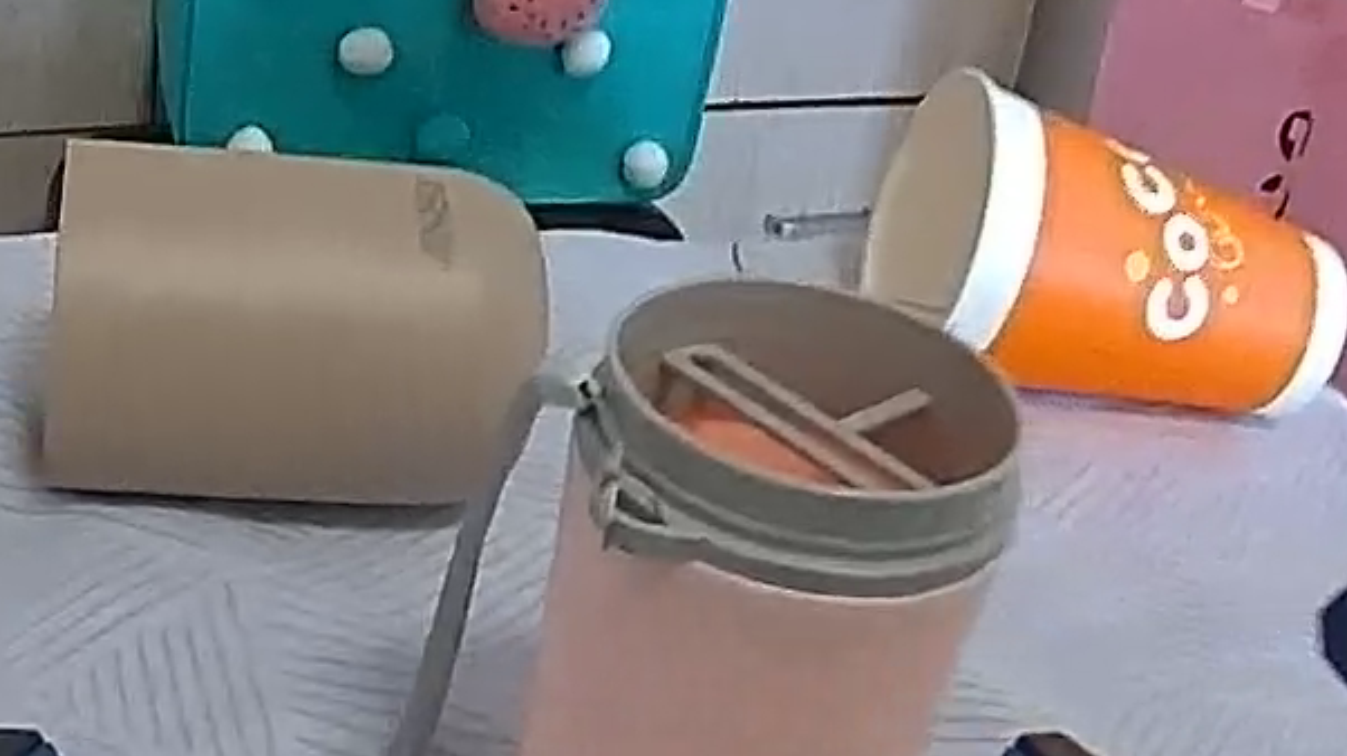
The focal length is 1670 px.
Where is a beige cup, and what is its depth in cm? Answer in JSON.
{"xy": [296, 354], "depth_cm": 33.2}
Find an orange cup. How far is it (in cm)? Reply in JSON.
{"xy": [1135, 298], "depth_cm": 43.7}
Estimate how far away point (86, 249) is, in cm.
31.9
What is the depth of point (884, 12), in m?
1.198
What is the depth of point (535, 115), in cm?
88.4
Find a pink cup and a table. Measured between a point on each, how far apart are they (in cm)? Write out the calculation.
Pink cup: pixel (732, 712), depth: about 21.2 cm
Table: pixel (162, 734), depth: about 29.6 cm
Difference in the image plane: about 9.6 cm
Depth difference = 29.6 - 21.2 = 8.4 cm
Distance = sqrt(difference in the image plane^2 + depth difference^2) = sqrt(9.6^2 + 8.4^2) = 12.8 cm
